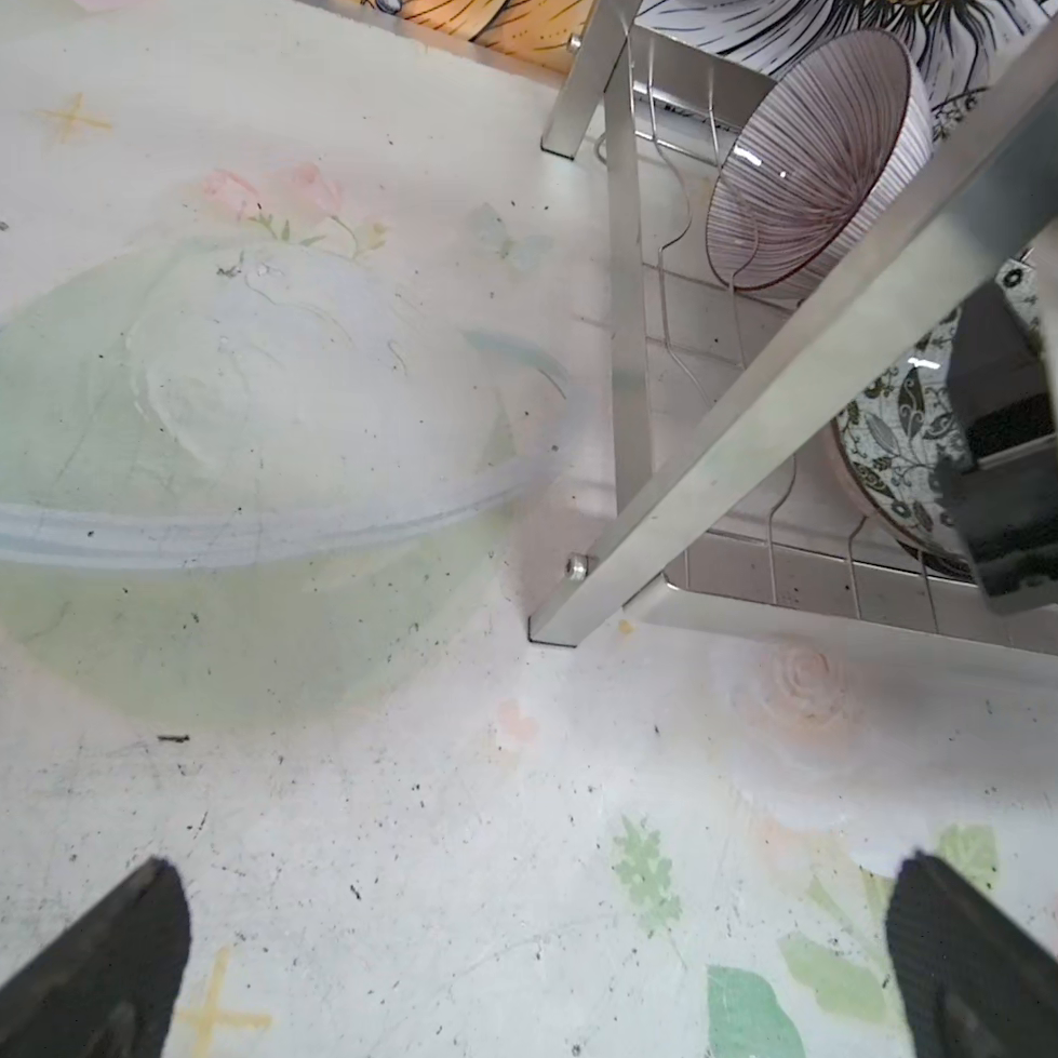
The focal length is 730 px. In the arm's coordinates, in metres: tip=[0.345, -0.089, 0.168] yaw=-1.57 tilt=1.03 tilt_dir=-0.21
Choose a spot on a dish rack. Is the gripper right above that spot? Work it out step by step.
Dish rack: pixel (718, 454)
Going straight down, the gripper lands at: (372, 936)
Error right in the image ≈ 0.062 m
Error up in the image ≈ 0.101 m
Image right, in the arm's axes = (cos(yaw), sin(yaw)) = (cos(-1.57), sin(-1.57)) = (0.001, -1.000)
Image up, in the arm's axes = (-sin(yaw), cos(yaw)) = (1.000, 0.001)
Move = error right × image right + error up × image up = 0.062 × (0.001, -1.000) + 0.101 × (1.000, 0.001) = (0.101, -0.062) m
Target = tip + move = (0.345, -0.089) + (0.101, -0.062) = (0.446, -0.151) m
Length of the move = √(0.101² + (-0.062)²) = 0.119 m
Lined up (within 0.02 m)? 0.119 ≥ 0.02, so no
